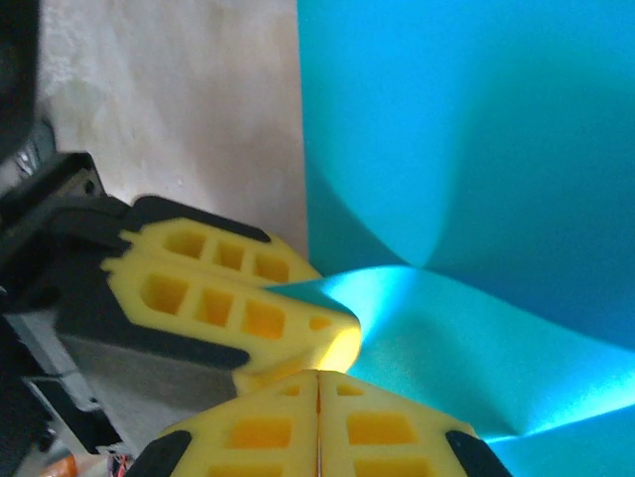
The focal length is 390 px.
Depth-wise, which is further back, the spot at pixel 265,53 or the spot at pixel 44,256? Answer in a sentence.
Of the spot at pixel 265,53 and the spot at pixel 44,256, the more remote from the camera is the spot at pixel 265,53.
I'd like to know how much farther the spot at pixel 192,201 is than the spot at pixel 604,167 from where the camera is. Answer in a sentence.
The offset in depth of the spot at pixel 192,201 relative to the spot at pixel 604,167 is 0.110 m.
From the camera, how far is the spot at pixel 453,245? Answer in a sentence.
The range from the camera to the spot at pixel 453,245 is 0.087 m.
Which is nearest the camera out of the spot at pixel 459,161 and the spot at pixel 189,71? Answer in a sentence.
Between the spot at pixel 189,71 and the spot at pixel 459,161, the nearer to the camera turns out to be the spot at pixel 459,161.
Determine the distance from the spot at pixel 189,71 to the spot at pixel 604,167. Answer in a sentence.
Taking depth into account, the spot at pixel 189,71 and the spot at pixel 604,167 are 0.148 m apart.
